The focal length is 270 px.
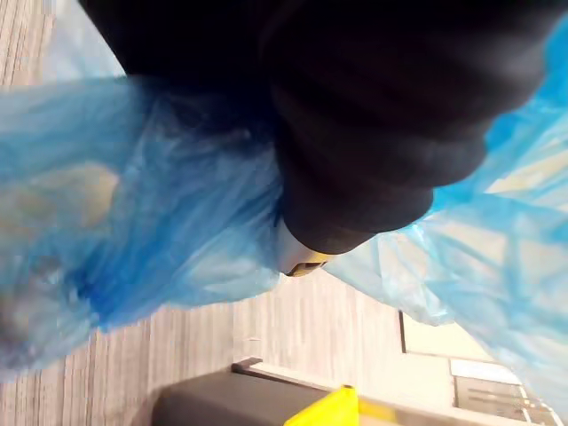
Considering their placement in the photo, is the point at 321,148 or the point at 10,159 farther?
the point at 10,159

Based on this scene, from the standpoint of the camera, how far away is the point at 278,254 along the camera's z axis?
0.396 feet

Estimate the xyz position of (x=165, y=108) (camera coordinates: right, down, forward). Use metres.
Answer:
(-0.045, -0.040, 0.095)

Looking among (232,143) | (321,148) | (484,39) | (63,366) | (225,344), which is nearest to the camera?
(484,39)

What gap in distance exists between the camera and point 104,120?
10.1cm

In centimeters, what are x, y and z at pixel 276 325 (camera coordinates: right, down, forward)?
(-6.2, 41.2, 106.2)

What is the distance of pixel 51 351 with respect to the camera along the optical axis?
0.135 meters

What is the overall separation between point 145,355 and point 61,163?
712mm

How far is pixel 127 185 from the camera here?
0.106 meters

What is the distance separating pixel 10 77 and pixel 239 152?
2.225 ft

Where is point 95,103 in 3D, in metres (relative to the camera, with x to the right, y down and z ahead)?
(-0.073, -0.044, 0.099)

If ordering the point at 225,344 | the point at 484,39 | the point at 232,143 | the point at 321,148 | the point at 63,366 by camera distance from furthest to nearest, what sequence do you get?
the point at 225,344 → the point at 63,366 → the point at 232,143 → the point at 321,148 → the point at 484,39

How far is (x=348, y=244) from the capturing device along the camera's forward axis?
0.088 m

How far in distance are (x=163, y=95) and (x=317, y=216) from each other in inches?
2.72

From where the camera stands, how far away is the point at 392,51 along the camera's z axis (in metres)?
0.042

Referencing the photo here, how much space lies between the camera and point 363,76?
0.152 ft

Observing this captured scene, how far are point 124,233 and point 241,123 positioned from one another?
0.065 metres

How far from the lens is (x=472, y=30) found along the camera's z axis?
0.037 meters

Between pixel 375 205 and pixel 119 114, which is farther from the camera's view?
pixel 119 114

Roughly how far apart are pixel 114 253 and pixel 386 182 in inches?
4.33

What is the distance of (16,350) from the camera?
120 mm

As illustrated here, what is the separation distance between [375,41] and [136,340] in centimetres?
79.1
